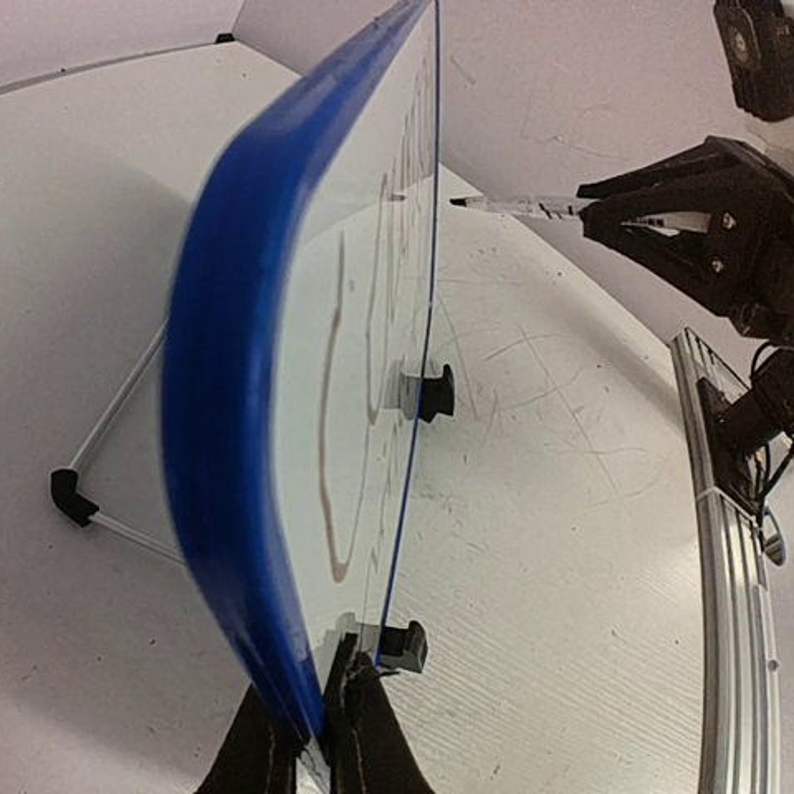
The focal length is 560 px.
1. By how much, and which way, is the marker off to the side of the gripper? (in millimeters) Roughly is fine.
The left-right offset of the marker with respect to the end effector is 99 mm right.
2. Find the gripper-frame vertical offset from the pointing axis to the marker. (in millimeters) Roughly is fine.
Relative to where the jaws point in the wrist view, the marker is 62 mm up.
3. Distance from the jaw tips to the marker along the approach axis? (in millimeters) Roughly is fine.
Along the tool axis, the marker sits beyond the tool tip by 168 mm.
